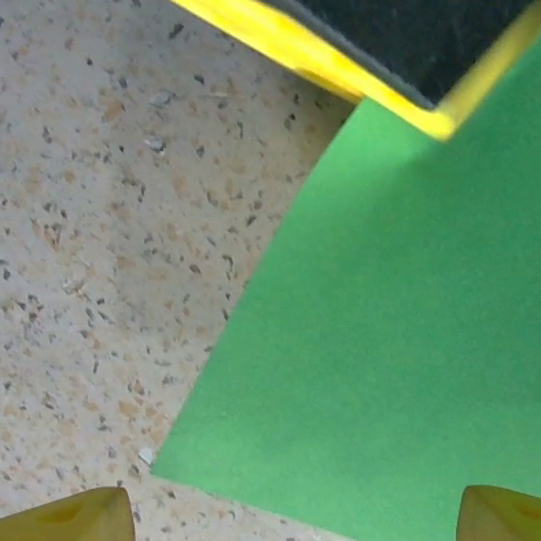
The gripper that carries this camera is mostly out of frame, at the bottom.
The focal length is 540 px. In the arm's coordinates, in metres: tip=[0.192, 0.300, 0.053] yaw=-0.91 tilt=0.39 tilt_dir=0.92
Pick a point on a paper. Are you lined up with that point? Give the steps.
Paper: at (449, 338)
Where the gripper would land: (306, 462)
Error right in the image: about 0.032 m
Error up in the image: about 0.027 m
Image right, in the arm's axes = (cos(yaw), sin(yaw)) = (cos(-0.91), sin(-0.91)) = (0.614, -0.790)
Image up, in the arm's axes = (-sin(yaw), cos(yaw)) = (0.790, 0.614)
Move = error right * image right + error up * image up = 0.032 * (0.614, -0.790) + 0.027 * (0.790, 0.614) = (0.041, -0.009) m
Target = tip + move = (0.192, 0.300) + (0.041, -0.009) = (0.233, 0.291) m
Length of the move = sqrt(0.041^2 + (-0.009)^2) = 0.042 m
Lined up (within 0.02 m)? 0.042 >= 0.02, so no
